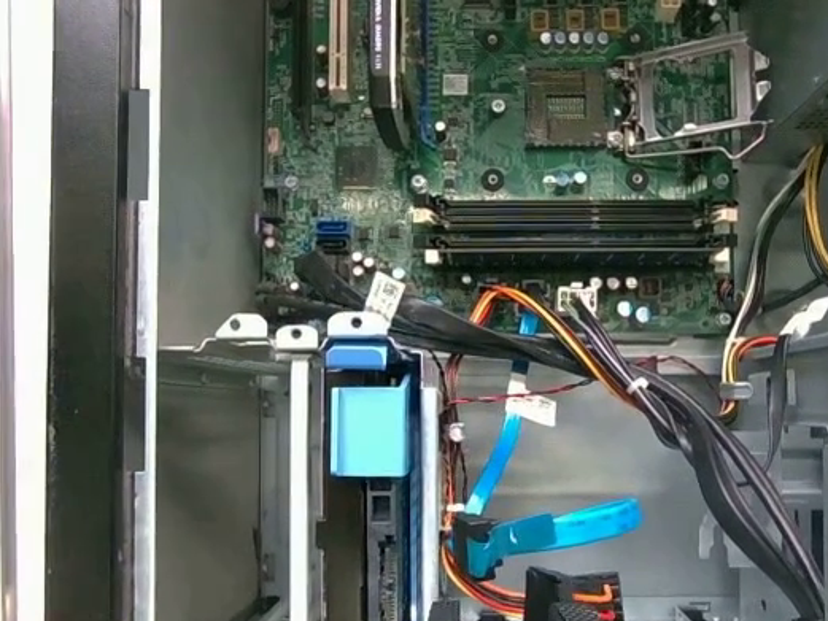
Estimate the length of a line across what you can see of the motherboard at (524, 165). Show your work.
Actual span ≈ 24.2 cm
Endpoints: (265, 160), (731, 169)
Span in pixels = √((731 - 265)² + (169 - 160)²) = 466 px
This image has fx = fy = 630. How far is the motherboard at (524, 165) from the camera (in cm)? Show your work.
Distance from the camera = focal length · actual span / span in pixels = 630 · 24.2 / 466 = 32.7 cm
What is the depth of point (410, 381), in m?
0.196
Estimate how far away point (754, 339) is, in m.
0.300
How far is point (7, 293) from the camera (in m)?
0.350
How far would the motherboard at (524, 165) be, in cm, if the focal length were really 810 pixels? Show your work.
Distance from the camera = focal length · actual span / span in pixels = 810 · 24.2 / 466 = 42.1 cm
